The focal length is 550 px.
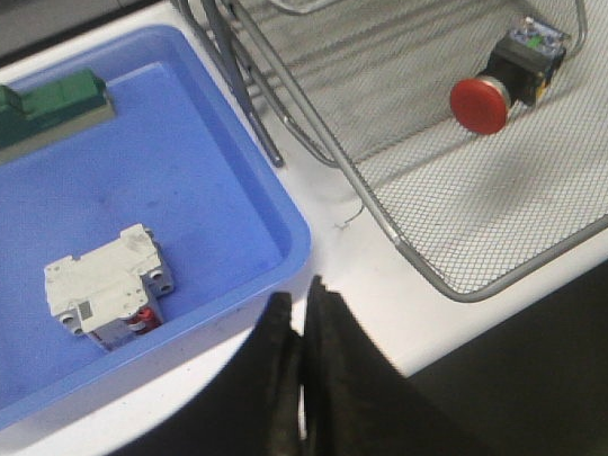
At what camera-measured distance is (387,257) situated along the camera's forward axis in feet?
1.31

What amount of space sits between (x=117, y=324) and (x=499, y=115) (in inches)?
10.61

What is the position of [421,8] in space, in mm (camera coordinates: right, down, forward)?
(116, -216, 537)

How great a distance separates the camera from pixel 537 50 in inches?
12.97

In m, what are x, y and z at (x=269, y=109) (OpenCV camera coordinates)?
(-0.031, -0.108, 0.502)

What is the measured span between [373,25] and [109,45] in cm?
25.6

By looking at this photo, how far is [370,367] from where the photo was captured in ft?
0.28

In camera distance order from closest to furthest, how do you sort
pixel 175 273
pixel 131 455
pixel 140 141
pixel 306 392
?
pixel 131 455
pixel 306 392
pixel 175 273
pixel 140 141

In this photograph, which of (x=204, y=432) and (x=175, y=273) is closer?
(x=204, y=432)

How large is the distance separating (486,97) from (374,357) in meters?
0.26

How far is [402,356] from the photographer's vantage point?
14.15 inches

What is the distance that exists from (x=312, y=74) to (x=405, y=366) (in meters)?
0.28

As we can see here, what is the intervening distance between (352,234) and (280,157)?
0.10 meters

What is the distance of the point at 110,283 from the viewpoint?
372mm

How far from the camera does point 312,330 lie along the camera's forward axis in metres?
0.11

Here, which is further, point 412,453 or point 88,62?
point 88,62

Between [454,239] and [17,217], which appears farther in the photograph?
[17,217]

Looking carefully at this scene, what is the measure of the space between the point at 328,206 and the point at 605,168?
0.693 feet

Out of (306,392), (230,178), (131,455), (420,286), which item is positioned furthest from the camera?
(230,178)

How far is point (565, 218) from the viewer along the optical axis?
398mm

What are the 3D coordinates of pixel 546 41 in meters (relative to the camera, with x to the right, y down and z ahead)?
(0.147, -0.113, 0.332)

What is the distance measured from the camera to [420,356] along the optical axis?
1.179ft

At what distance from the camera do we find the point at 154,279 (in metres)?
0.38
